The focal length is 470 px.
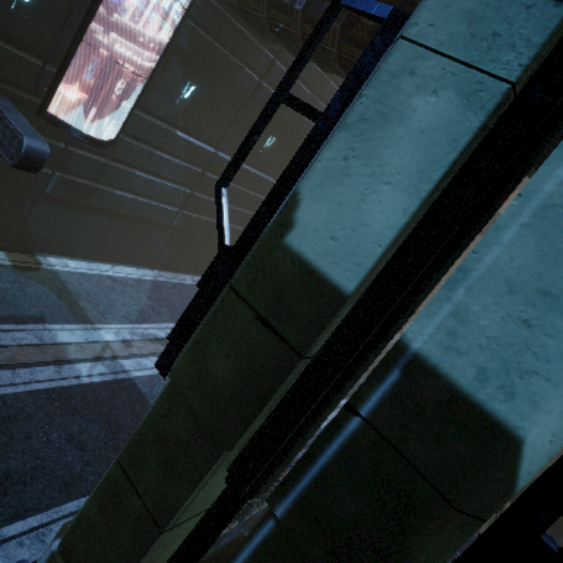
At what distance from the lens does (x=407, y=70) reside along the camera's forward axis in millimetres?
2922

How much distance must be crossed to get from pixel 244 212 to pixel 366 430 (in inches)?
781

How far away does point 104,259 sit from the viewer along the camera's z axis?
1772 centimetres

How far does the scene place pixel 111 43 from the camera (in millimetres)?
12389

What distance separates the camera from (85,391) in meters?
11.4

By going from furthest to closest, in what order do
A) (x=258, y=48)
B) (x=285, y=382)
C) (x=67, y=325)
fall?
(x=258, y=48) → (x=67, y=325) → (x=285, y=382)

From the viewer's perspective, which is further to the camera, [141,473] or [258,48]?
[258,48]

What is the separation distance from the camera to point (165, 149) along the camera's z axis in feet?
52.9

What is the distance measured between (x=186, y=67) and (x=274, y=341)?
14.1 meters

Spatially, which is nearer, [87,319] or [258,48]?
[87,319]

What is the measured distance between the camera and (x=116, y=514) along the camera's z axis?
387 cm

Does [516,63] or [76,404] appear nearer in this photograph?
[516,63]

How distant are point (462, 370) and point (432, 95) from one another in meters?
1.60

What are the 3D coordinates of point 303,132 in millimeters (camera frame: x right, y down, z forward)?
(919, -6925, 21382)

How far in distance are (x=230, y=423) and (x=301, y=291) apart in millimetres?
1070

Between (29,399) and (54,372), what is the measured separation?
4.08 ft

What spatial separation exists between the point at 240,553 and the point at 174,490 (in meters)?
0.66

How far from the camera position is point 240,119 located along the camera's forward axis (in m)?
18.1

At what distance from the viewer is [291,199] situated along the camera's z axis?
324 cm

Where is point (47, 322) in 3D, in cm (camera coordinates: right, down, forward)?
(-660, 114, 1259)

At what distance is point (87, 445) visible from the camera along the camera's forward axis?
10.1m

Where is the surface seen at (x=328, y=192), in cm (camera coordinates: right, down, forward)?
(29, -60, 312)

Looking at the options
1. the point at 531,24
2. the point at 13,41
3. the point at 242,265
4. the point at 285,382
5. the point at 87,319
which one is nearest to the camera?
the point at 531,24
